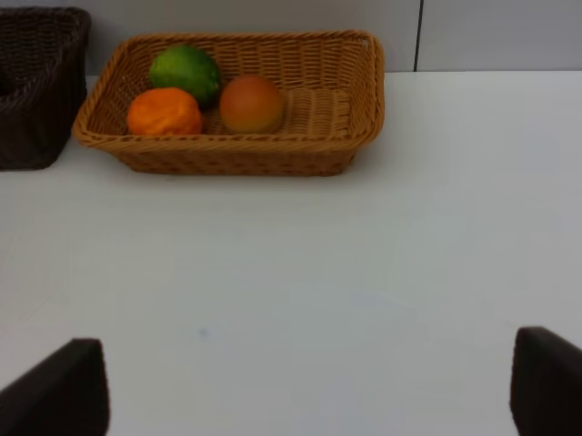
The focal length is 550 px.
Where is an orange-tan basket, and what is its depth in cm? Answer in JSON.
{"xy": [228, 154], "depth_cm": 51.8}
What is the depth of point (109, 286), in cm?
48.1
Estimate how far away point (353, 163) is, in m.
0.563
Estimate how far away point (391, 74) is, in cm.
66.7
